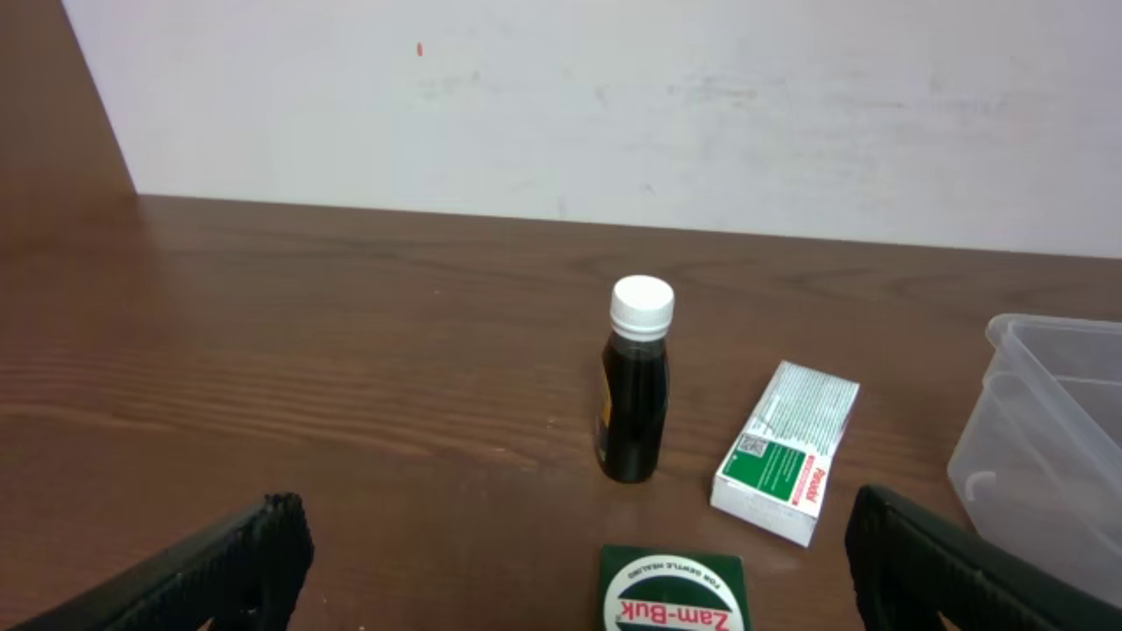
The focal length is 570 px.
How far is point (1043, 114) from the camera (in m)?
0.513
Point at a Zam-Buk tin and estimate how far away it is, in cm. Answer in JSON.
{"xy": [668, 595], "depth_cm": 23.3}
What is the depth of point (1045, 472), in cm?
24.3
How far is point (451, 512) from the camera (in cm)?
29.5
